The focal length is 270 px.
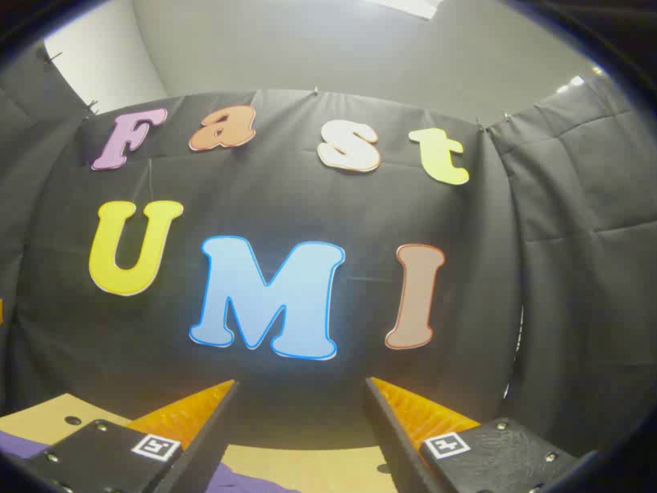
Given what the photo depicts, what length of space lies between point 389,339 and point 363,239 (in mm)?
304

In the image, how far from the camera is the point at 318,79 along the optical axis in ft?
5.017

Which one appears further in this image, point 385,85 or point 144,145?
point 385,85

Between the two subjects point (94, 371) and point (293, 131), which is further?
point (293, 131)

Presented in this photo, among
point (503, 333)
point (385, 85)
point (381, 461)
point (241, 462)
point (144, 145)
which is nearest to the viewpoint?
point (241, 462)

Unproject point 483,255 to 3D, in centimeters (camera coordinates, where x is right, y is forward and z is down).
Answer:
(49.9, 72.9, 2.0)

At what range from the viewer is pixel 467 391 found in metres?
0.574

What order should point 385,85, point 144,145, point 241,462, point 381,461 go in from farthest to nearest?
point 385,85 > point 144,145 > point 381,461 > point 241,462

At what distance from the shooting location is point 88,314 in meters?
0.473

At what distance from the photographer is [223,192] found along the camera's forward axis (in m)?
0.694

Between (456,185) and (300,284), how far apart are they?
681mm

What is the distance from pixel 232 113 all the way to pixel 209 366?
0.987 metres

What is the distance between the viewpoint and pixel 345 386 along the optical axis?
561mm

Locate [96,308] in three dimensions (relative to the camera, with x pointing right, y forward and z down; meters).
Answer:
(-0.642, 0.485, 0.178)

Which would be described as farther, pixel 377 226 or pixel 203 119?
pixel 203 119

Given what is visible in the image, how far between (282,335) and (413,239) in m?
0.464

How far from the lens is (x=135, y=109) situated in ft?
2.621

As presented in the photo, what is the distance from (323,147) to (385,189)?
26.5cm

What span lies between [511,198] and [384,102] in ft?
2.372

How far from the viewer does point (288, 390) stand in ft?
1.749

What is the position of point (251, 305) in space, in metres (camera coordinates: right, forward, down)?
(-0.178, 0.565, 0.153)

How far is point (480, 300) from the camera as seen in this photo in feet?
2.219

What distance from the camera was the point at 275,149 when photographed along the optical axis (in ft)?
2.607
